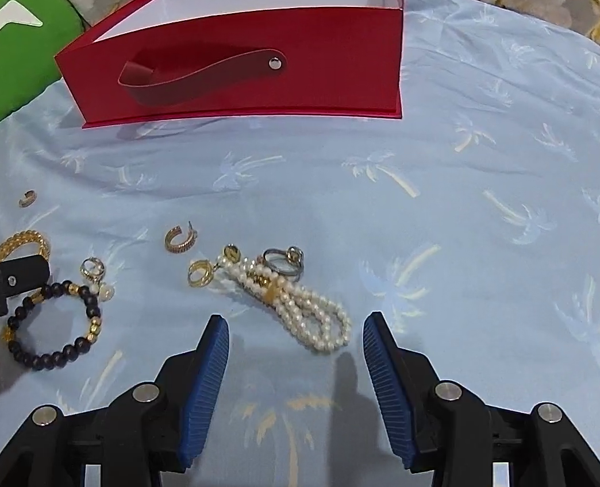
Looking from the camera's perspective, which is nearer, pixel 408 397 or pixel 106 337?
pixel 408 397

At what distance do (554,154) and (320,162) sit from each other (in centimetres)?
19.6

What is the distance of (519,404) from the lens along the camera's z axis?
11.8 cm

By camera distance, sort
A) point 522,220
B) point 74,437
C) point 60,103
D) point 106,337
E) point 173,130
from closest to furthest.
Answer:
point 74,437 < point 106,337 < point 522,220 < point 173,130 < point 60,103

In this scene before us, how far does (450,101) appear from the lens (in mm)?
285

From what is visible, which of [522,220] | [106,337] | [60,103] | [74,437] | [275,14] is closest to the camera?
[74,437]

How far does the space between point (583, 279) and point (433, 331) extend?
10.3 centimetres

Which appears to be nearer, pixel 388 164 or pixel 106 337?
pixel 106 337

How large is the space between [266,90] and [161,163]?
10.3cm

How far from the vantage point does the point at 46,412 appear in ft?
0.203

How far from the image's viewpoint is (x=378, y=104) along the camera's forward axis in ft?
0.874

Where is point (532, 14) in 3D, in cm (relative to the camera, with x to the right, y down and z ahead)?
(37.6, -36.5, 39.2)

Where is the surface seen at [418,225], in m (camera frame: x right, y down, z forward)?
(0.066, -0.010, 0.190)

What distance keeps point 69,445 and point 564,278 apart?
0.223 meters

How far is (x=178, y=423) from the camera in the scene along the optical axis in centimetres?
7.0

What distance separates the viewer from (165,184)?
0.764 ft

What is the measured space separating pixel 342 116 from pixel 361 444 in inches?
9.38

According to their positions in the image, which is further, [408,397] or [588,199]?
[588,199]

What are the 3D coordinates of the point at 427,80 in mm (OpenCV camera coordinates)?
(127, -161, 311)

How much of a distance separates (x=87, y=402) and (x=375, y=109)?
28.0 centimetres

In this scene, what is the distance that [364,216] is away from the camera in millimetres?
197

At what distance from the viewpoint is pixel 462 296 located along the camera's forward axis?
157mm

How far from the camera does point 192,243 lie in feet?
0.631
